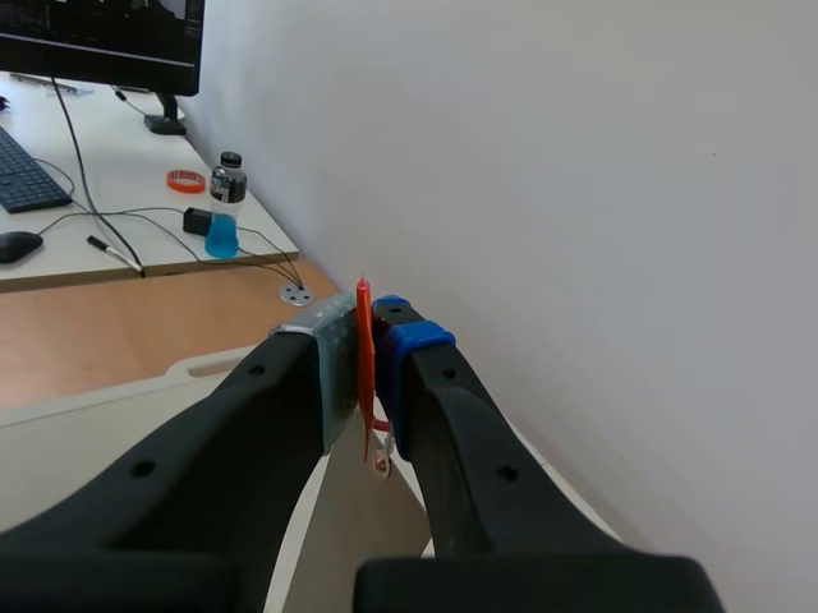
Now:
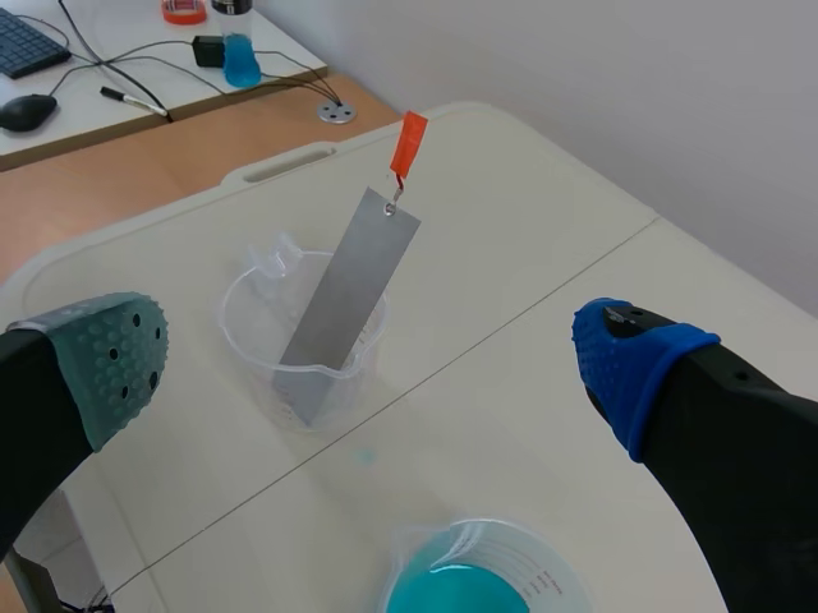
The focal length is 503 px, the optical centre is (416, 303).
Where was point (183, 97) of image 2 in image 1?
[161, 257]
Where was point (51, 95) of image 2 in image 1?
[40, 234]
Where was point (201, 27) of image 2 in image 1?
[196, 197]
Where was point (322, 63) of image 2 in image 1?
[295, 247]
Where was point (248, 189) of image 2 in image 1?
[188, 383]
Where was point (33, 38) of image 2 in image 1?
[43, 182]
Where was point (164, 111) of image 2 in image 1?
[139, 267]
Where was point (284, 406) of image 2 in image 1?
out of view
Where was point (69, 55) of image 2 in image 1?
[70, 202]
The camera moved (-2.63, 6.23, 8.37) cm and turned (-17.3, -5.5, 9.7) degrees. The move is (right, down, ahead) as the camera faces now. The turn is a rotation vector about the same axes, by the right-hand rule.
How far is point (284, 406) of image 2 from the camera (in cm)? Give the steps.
In image 1: out of view, so can't triangulate
Depth by eye: about 30.1 cm
